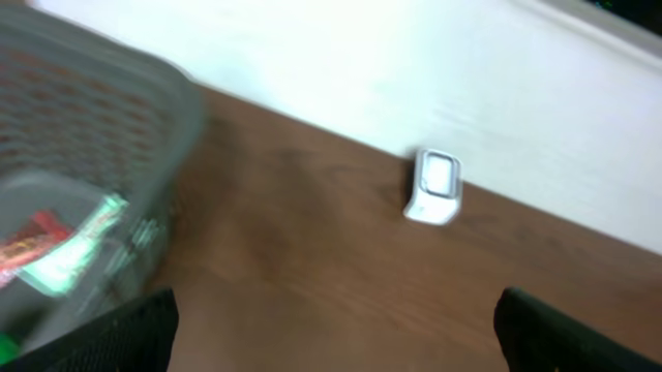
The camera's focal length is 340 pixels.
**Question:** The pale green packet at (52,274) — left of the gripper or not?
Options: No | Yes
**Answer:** Yes

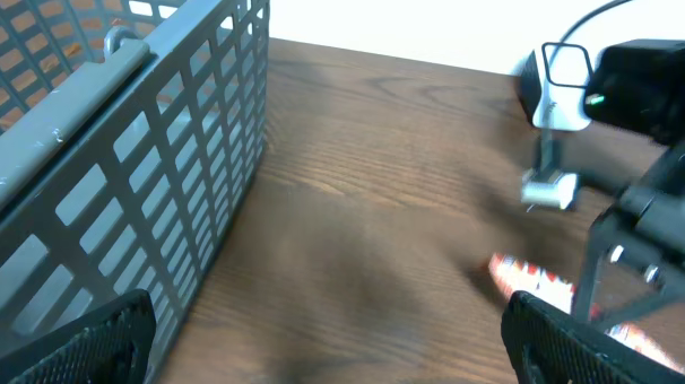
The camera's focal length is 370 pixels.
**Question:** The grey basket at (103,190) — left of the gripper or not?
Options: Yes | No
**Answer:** Yes

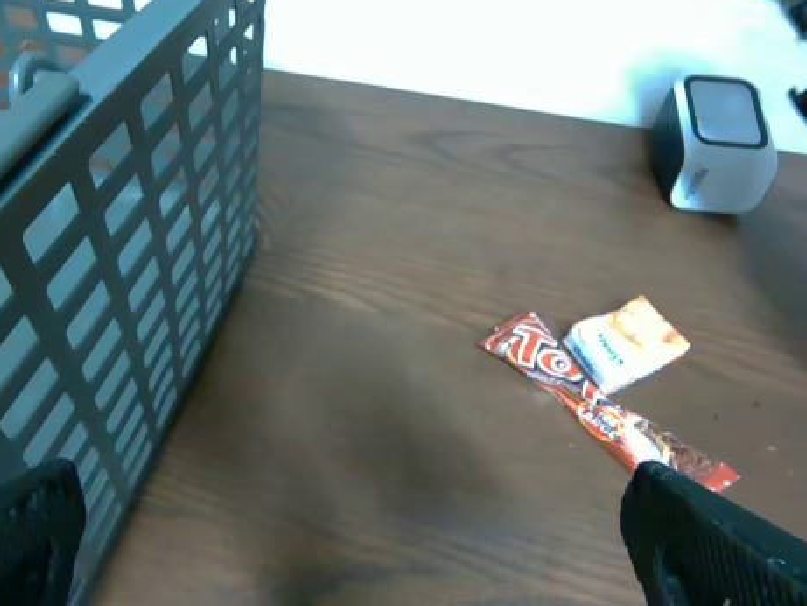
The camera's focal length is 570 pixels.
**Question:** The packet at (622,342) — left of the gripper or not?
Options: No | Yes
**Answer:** No

